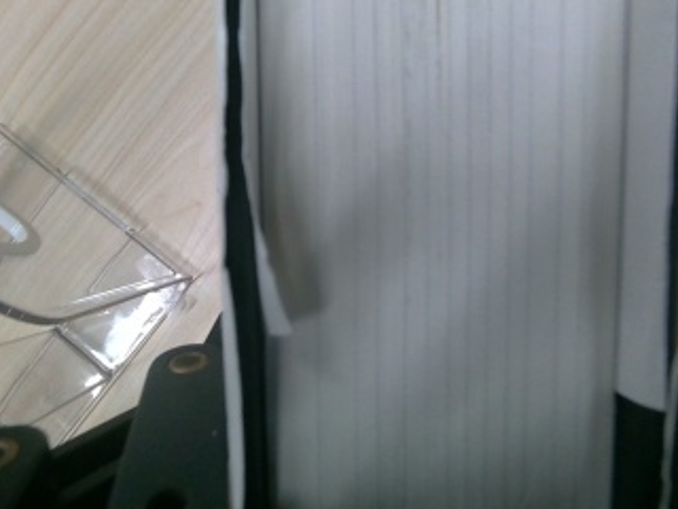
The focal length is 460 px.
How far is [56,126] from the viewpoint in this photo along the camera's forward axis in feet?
0.90

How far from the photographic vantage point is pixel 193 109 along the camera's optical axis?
26.9 centimetres

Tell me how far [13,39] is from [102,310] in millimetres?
169

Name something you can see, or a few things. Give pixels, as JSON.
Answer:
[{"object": "clear organiser", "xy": [18, 274]}]

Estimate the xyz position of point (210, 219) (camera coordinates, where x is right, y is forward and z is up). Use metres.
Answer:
(-0.076, 0.273, 0.021)

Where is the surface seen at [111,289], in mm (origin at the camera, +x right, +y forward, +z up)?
(-138, 278, -21)

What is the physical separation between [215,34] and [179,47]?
0.074ft

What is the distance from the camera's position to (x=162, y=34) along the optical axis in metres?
0.27

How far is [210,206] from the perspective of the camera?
0.27 meters

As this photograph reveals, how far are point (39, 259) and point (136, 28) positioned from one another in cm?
15.0

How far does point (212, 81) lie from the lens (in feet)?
0.88

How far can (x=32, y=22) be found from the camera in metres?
0.27

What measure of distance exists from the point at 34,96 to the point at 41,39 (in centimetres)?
3.4

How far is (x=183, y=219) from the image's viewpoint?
27.4 cm

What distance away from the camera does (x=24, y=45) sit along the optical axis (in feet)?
0.89
